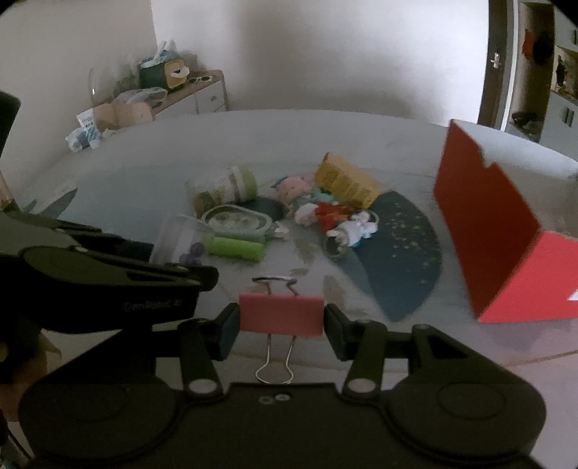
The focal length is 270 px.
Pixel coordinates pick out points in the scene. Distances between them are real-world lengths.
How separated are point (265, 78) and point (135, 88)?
0.573m

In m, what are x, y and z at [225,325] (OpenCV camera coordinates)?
(-0.025, 0.032, 0.106)

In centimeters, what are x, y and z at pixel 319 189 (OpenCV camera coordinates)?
(3.7, -6.3, 28.5)

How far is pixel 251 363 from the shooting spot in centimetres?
17.8

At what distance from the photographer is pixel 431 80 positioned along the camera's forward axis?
882 mm

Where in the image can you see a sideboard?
(188, 94)

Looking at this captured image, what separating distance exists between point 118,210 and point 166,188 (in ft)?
0.262

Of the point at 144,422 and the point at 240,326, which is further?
the point at 240,326

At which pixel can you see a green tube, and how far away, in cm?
(235, 248), 24.1 cm

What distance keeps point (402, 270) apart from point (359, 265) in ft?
0.133

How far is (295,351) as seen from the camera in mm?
183

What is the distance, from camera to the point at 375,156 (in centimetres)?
38.6

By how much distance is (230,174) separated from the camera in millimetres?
289

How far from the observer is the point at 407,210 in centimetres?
28.8

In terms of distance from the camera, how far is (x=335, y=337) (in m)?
0.109

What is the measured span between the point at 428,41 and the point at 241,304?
4.139ft

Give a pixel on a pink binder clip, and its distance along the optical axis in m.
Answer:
(281, 313), 0.130 m

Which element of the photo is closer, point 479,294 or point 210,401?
point 210,401

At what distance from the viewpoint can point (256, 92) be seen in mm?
1099

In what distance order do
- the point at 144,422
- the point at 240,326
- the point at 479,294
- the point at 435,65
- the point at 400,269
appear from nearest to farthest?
the point at 144,422
the point at 240,326
the point at 479,294
the point at 400,269
the point at 435,65
